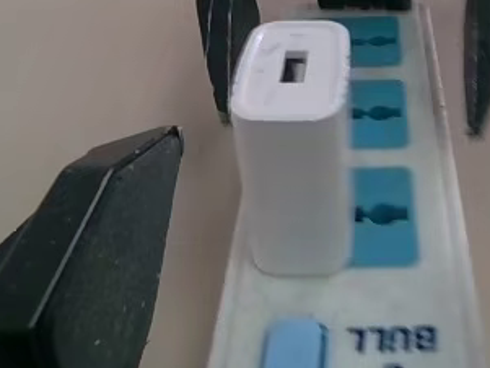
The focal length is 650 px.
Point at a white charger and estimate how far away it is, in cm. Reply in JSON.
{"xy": [290, 93], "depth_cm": 12.4}
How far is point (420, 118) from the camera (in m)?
0.18
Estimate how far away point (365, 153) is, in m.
0.17
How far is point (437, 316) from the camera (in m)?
0.13
